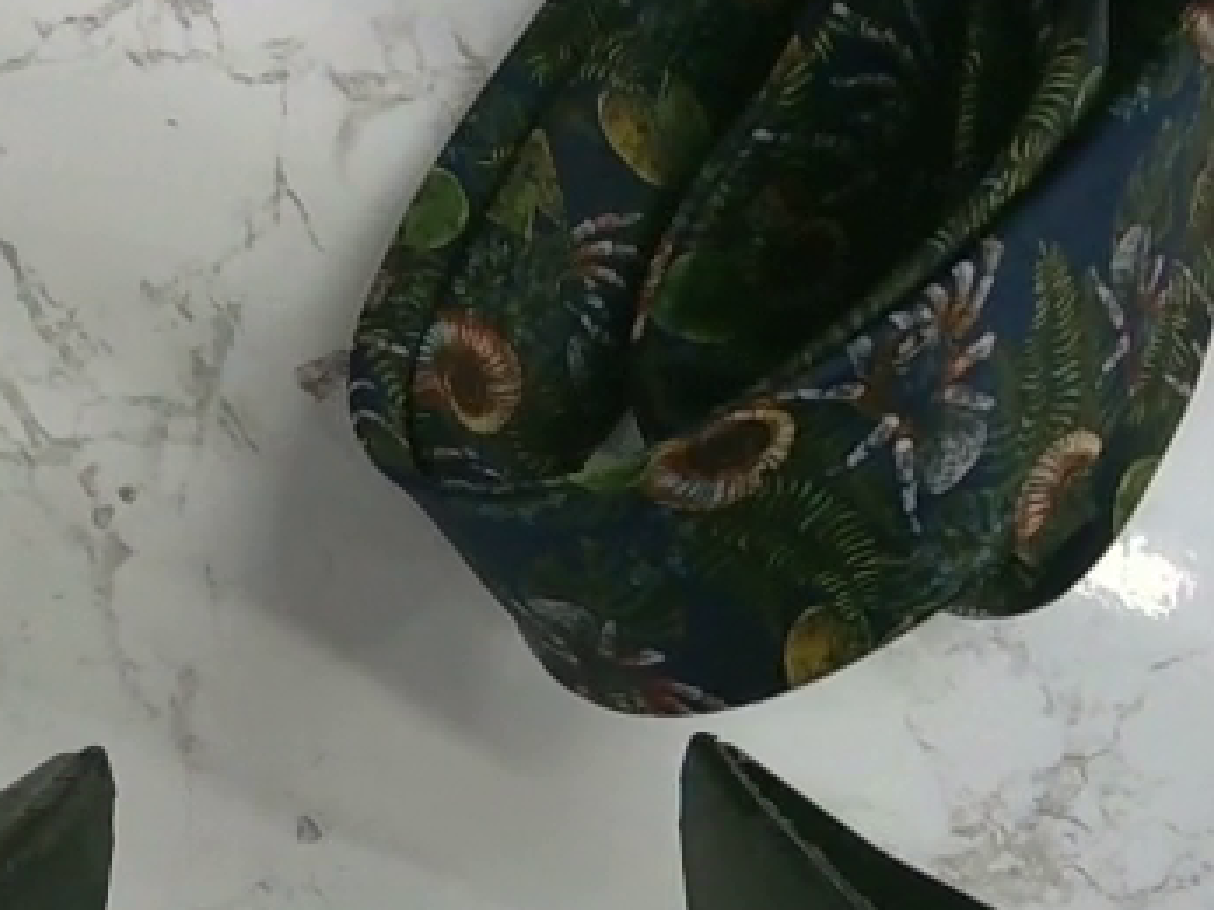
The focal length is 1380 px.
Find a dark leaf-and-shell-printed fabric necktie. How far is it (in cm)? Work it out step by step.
Location: (655, 281)
Opposite edges: (533, 18), (1212, 325)
Apparent size = sqrt((1212 - 533)**2 + (325 - 18)**2) = 745 px
True size ~ 11.3 cm
Distance from the camera = focal length * true size / apparent size = 1380 * 11.3 / 745 = 20.9 cm
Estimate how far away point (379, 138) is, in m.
0.230
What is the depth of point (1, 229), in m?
0.225
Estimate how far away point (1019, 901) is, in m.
0.235
